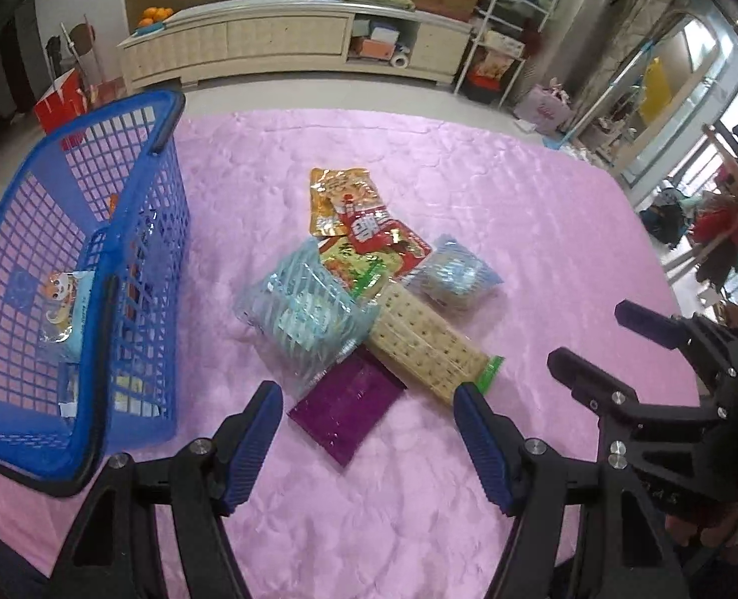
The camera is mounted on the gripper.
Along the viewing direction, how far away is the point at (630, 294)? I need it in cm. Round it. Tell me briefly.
The distance between the lens and the point at (630, 294) is 29 cm.
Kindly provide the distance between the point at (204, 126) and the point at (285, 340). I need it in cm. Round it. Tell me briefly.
From the point at (204, 126) to the point at (285, 340) it is 30 cm.
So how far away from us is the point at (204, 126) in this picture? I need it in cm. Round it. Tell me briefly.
The depth of the point at (204, 126) is 29 cm.
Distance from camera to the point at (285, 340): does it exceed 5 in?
Yep.
